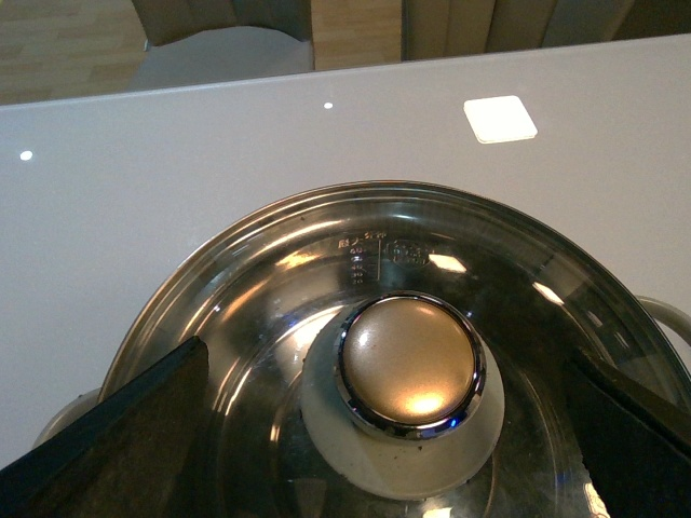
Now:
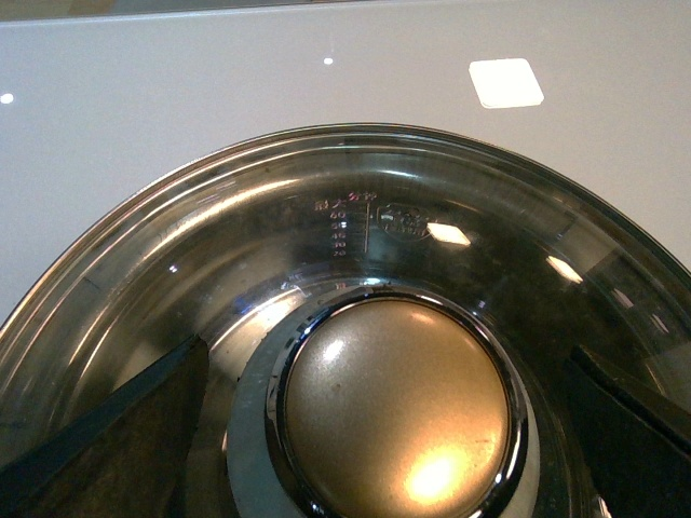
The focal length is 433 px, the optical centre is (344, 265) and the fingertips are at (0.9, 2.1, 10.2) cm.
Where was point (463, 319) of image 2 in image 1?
[449, 309]
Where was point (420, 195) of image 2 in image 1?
[420, 233]
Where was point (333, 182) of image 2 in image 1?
[352, 226]
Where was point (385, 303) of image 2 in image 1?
[400, 300]
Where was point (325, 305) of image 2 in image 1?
[361, 306]
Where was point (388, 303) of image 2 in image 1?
[402, 301]
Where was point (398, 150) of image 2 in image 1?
[401, 199]
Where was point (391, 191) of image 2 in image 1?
[397, 230]
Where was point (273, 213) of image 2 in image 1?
[307, 250]
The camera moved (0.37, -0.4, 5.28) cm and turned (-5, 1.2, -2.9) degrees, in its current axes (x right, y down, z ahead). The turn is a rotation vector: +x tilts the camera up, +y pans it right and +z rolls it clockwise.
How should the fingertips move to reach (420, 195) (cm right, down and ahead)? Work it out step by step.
Match in image 1: (420, 233)
Lens distortion: small
Without the rotation = (420, 233) rotated by (5, -1.2, 2.9) degrees = (414, 199)
Shift in x = 414 - 420 = -6 px, too small to triangulate
Depth ~ 18.6 cm
Right of the camera = (x - centre x) * depth / focal length = (420 - 344) * 18.6 / 433 = 3.3 cm
Down from the camera = (y - centre y) * depth / focal length = (195 - 265) * 18.6 / 433 = -3.0 cm
From the fingertips = (right, down, depth) - fingertips = (3.3, -3.0, 18.6) - (0.9, 2.1, 10.2) = (2.4, -5.1, 8.4) cm
Between the fingers? no
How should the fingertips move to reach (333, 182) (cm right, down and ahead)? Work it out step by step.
Match in image 1: (352, 226)
Lens distortion: small, but the shift is too small to rely on once the turn is undone
Depth ~ 18.6 cm
Right of the camera = (x - centre x) * depth / focal length = (333 - 344) * 18.6 / 433 = -0.5 cm
Down from the camera = (y - centre y) * depth / focal length = (182 - 265) * 18.6 / 433 = -3.6 cm
From the fingertips = (right, down, depth) - fingertips = (-0.5, -3.6, 18.6) - (0.9, 2.1, 10.2) = (-1.4, -5.7, 8.4) cm
Between the fingers? no
